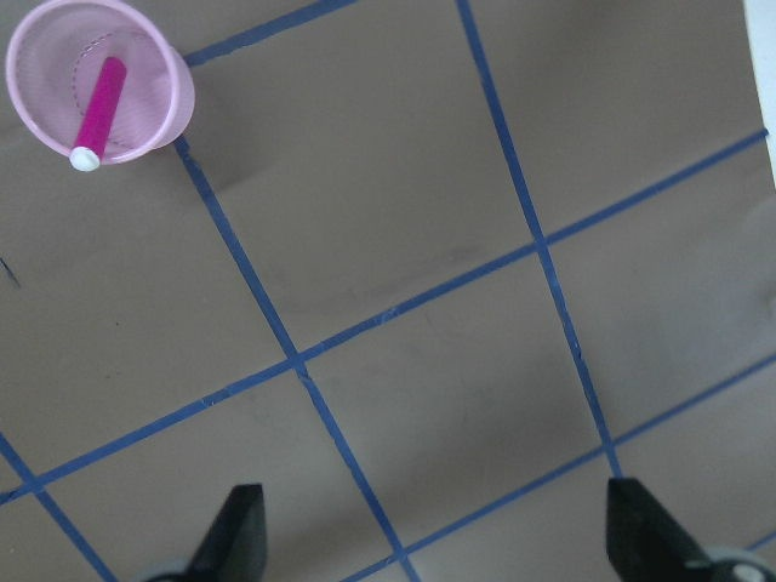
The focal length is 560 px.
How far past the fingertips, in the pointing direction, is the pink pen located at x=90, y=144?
about 0.165 meters
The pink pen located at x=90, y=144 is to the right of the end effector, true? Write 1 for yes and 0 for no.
0
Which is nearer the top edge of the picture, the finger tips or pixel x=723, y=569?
the finger tips
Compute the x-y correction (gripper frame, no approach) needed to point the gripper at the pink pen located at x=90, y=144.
left: 0.178 meters, up: 0.121 meters
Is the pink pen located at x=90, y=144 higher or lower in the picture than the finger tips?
higher
